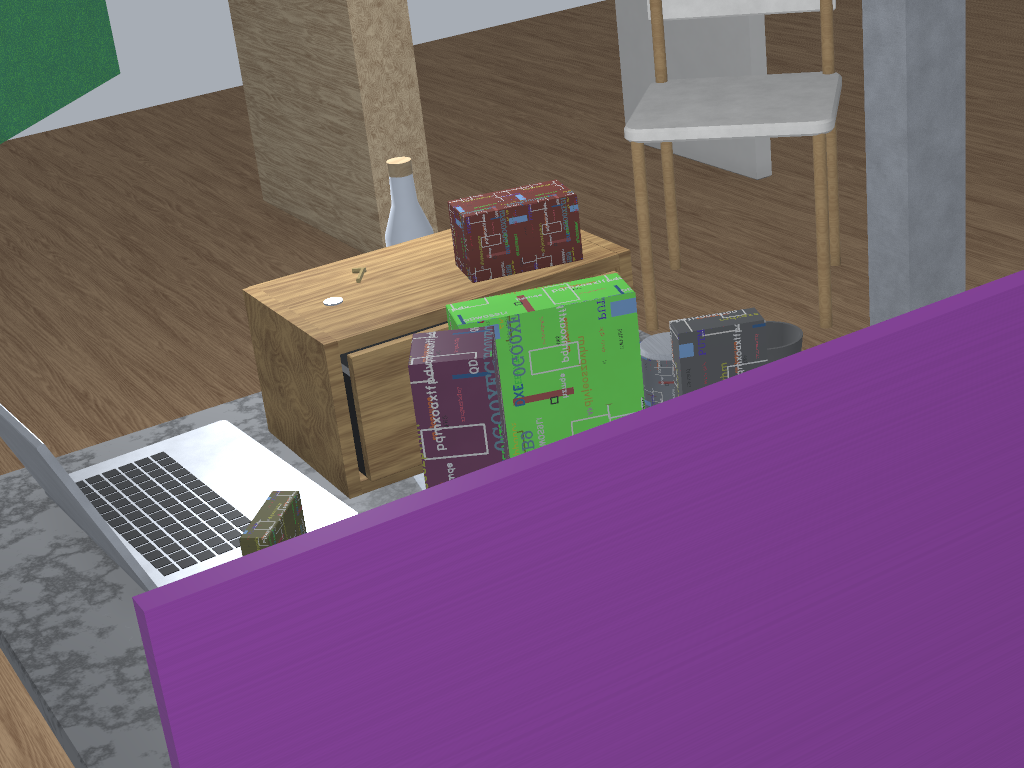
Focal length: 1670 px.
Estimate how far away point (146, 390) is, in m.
3.697
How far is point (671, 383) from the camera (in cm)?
167.0
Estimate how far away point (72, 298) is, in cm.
431.9
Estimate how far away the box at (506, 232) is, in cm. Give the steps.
Actual span ≈ 13.5 cm
Endpoints: (453, 243), (578, 218)
Span in pixels = √((578 - 453)² + (243 - 218)²) = 127 px
Distance = focal length × actual span / span in pixels = 1670 × 13.5 / 127 = 177.5 cm
